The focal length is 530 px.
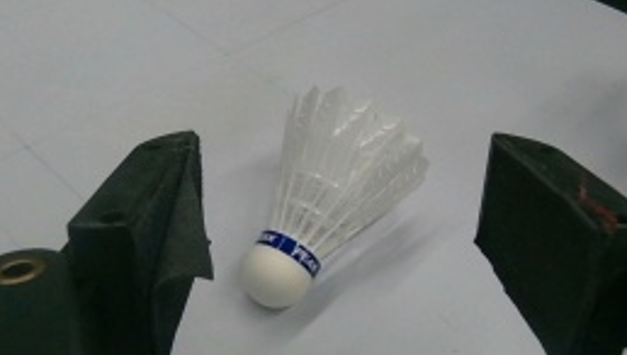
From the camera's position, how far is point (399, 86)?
0.307 metres

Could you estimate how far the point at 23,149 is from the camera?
0.235m

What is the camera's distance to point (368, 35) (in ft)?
1.123

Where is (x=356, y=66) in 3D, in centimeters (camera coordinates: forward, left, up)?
(31.5, -2.5, 6.5)

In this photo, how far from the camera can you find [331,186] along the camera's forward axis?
191 mm

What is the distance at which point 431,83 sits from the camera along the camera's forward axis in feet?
1.026

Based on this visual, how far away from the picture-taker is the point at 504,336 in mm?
200

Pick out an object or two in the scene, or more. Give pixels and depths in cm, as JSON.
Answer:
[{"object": "shuttlecock", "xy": [331, 195], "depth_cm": 19.1}]

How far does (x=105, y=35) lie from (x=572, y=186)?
11.48 inches

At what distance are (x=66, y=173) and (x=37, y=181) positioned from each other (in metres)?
0.012

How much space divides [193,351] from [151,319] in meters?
0.106

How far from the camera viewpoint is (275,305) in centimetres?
18.5

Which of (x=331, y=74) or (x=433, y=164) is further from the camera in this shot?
(x=331, y=74)

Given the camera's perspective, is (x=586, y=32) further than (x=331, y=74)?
Yes

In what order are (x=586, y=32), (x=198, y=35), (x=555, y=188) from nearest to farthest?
(x=555, y=188), (x=198, y=35), (x=586, y=32)

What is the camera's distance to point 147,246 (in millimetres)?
81

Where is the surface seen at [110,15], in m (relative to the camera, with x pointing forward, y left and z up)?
(0.319, 0.121, 0.096)

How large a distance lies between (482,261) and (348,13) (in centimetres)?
20.4
